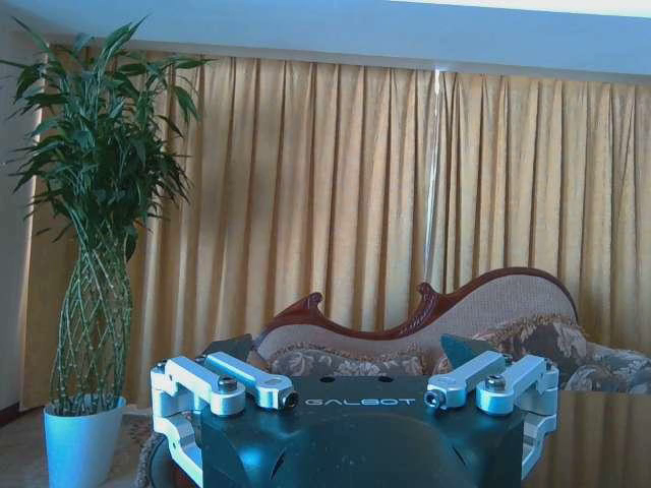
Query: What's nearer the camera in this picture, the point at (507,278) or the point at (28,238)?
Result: the point at (507,278)
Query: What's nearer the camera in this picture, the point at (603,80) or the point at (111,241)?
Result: the point at (111,241)
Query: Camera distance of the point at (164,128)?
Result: about 254 centimetres
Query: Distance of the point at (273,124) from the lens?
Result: about 259 centimetres
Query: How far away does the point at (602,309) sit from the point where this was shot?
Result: about 260 centimetres
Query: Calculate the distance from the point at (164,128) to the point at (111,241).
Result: about 100 centimetres
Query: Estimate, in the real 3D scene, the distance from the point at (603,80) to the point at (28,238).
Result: about 385 centimetres
